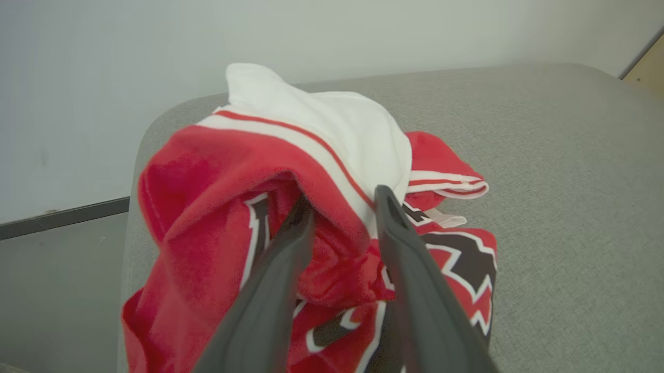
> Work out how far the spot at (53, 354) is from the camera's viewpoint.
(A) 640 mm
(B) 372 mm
B
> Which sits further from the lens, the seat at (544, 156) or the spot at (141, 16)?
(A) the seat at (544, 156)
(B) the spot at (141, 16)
B
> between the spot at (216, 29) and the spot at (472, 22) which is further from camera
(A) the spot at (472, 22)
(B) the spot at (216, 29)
A
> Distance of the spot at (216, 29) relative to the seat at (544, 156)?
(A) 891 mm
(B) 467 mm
B
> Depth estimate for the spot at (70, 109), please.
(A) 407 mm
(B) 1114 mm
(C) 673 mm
A
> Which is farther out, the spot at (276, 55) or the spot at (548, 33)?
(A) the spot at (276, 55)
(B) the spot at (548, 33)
B
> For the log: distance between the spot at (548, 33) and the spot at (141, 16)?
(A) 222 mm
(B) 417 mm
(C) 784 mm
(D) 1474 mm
C
